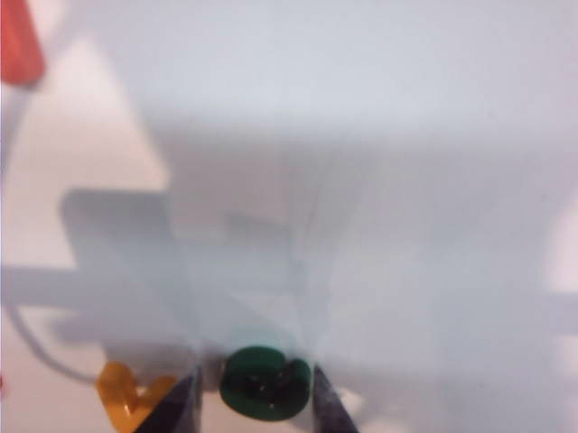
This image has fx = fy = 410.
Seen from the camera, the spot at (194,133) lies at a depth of 7.9 cm.
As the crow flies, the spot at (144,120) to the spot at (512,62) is 6.6 cm.
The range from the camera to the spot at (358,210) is 8.5 cm.
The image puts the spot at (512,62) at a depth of 7.0 cm.
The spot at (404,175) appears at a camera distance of 8.1 cm.
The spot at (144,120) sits 7.8 cm from the camera.
